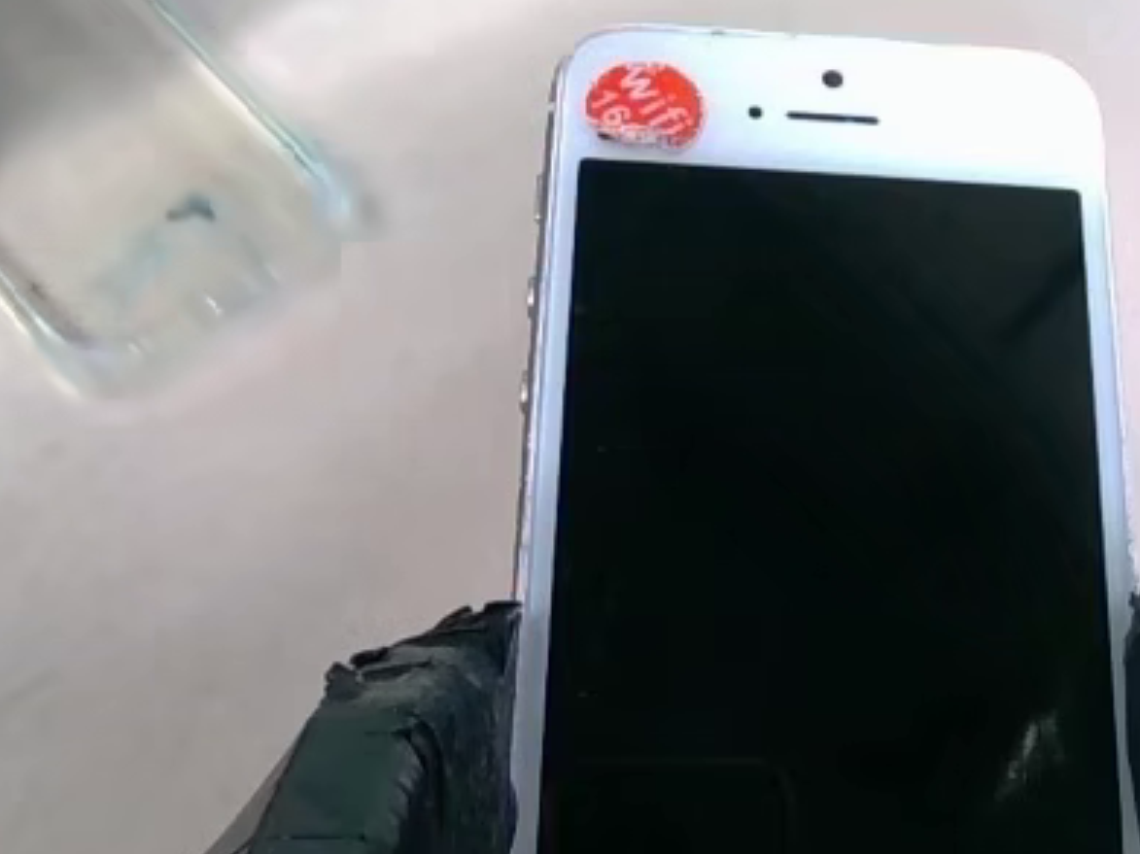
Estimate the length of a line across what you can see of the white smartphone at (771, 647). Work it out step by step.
Real span ~ 5.3 cm
Opposite edges: (520, 647), (1123, 647)
Span in pixels = 1123 - 520 = 603 px
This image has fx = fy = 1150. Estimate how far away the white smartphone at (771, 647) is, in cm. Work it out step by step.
Distance = focal length * real span / span in pixels = 1150 * 5.3 / 603 = 10.1 cm
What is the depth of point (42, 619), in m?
0.17
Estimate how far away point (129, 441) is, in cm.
18.9
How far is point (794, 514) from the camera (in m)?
0.10
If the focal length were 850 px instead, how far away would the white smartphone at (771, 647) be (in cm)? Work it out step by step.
Distance = focal length * real span / span in pixels = 850 * 5.3 / 603 = 7.5 cm
